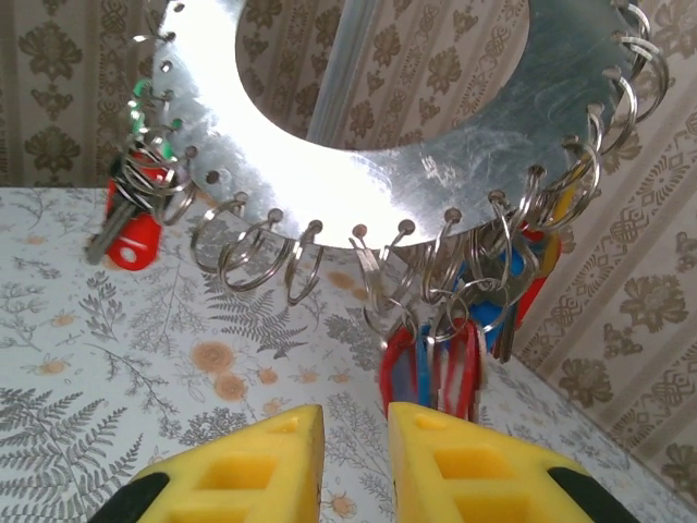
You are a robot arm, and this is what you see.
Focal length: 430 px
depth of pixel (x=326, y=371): 17.8 in
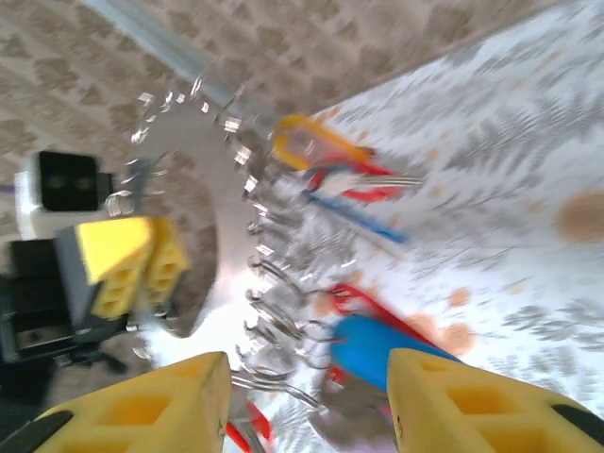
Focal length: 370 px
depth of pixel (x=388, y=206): 18.5 in
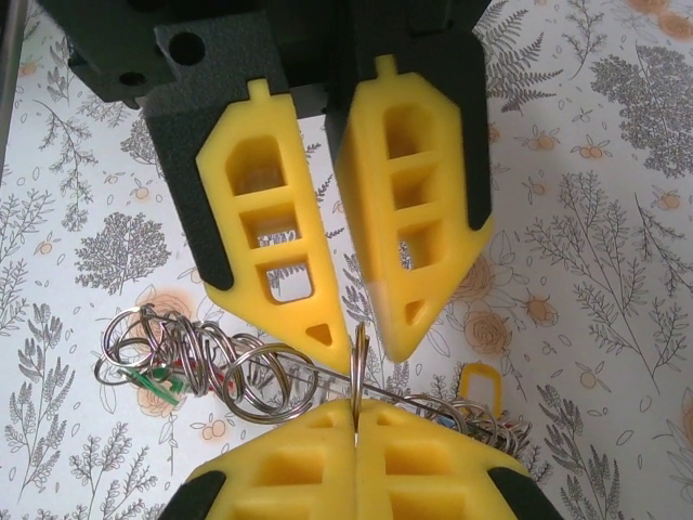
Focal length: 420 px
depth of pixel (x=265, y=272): 3.6 in
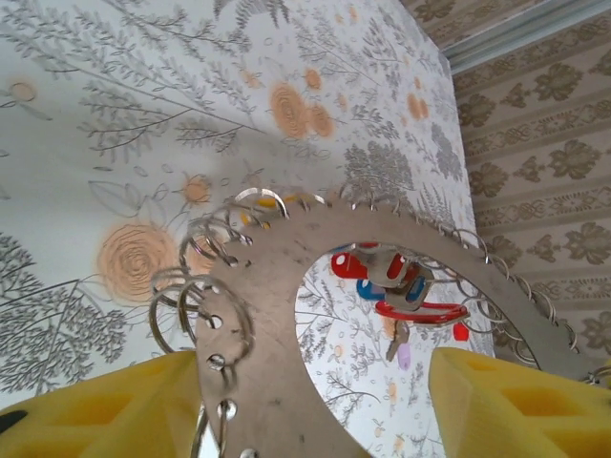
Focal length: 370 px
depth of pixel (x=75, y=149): 6.7 in
